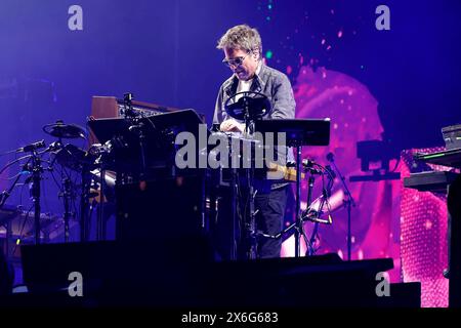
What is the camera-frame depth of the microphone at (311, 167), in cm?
1144.1
